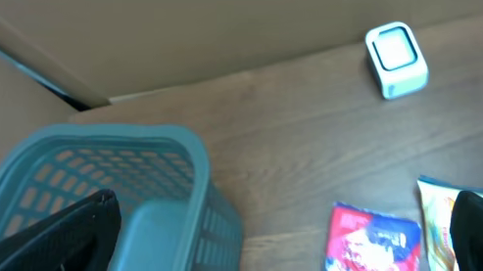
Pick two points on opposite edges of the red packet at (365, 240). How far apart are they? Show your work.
Real size: about 13.0 cm
Edge pixels: (330, 236), (419, 247)
Size in the image = sqrt((419 - 330)^2 + (247 - 236)^2) = 90 px
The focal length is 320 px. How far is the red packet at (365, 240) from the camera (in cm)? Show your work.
Depth = focal length * real size / size in the image = 320 * 13.0 / 90 = 46.2 cm
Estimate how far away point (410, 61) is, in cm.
60.7
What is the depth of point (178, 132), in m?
0.379
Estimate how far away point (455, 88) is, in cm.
63.0
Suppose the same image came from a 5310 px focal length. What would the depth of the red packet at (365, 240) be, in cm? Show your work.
Depth = focal length * real size / size in the image = 5310 * 13.0 / 90 = 767.0 cm
